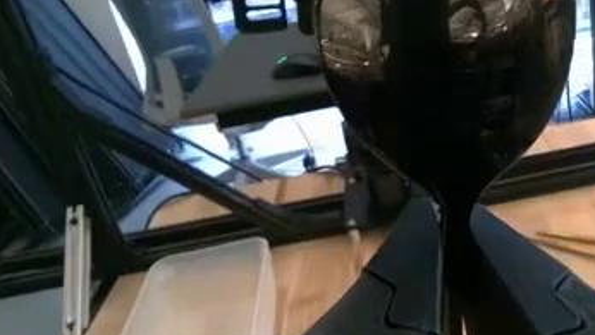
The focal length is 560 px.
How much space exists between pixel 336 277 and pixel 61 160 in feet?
1.124

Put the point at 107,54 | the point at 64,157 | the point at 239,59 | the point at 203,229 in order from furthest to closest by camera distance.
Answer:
the point at 107,54 → the point at 239,59 → the point at 203,229 → the point at 64,157

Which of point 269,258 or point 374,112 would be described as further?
point 269,258

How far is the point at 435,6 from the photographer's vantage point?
82mm

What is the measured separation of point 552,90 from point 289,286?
591mm

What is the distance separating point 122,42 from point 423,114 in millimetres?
3549

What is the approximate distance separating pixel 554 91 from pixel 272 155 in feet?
8.949

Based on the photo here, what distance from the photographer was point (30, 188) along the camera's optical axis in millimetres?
2907

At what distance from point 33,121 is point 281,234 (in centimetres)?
30.7

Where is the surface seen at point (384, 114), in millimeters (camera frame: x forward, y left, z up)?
(90, -14, 9)

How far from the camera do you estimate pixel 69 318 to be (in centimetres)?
69.6

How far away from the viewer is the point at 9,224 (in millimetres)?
2990

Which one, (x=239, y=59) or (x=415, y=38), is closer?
(x=415, y=38)

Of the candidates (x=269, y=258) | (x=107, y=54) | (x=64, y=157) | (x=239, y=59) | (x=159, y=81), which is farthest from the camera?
(x=107, y=54)

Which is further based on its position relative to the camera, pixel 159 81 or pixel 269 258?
pixel 159 81

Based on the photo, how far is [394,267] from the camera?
75mm

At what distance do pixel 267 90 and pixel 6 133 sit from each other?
2.174 m

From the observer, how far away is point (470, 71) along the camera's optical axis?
0.084m

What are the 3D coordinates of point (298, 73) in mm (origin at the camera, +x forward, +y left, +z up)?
(1151, -7, 194)

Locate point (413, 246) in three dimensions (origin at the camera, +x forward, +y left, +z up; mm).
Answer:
(82, -17, -12)

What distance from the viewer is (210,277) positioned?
0.641m

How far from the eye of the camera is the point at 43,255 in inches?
33.12

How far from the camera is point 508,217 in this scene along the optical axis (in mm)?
651
